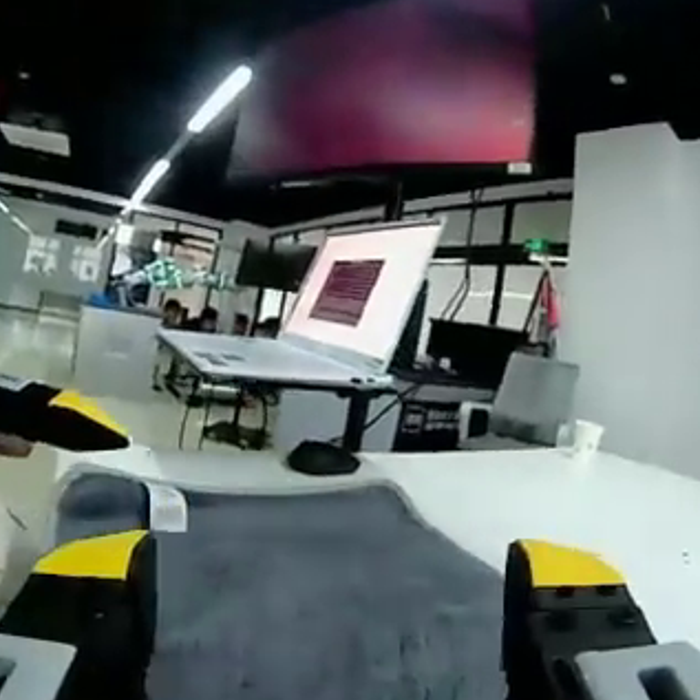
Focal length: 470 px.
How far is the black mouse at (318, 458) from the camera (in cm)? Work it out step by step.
Real size ≈ 9.4 cm
Opposite edges: (285, 458), (356, 458)
Size in pixels = 356 − 285 = 71 px
Depth = focal length × real size ÷ size in pixels = 470 × 9.4 ÷ 71 = 62.2 cm
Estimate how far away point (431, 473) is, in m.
0.65
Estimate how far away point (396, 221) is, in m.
0.73
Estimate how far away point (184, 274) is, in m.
4.30
